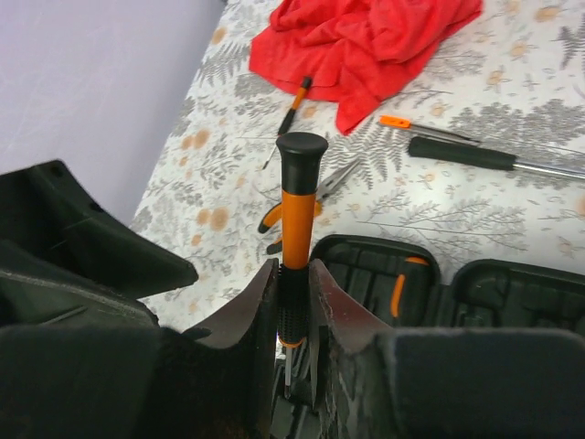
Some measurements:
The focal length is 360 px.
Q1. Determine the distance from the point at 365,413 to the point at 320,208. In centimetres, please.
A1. Approx. 40 cm

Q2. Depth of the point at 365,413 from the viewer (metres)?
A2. Approx. 0.04 m

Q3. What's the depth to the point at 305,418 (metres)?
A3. Approx. 0.36 m

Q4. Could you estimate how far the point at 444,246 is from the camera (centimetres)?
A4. Approx. 35 cm

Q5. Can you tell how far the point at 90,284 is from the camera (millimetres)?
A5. Approx. 172 mm

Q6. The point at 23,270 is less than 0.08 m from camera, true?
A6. Nope

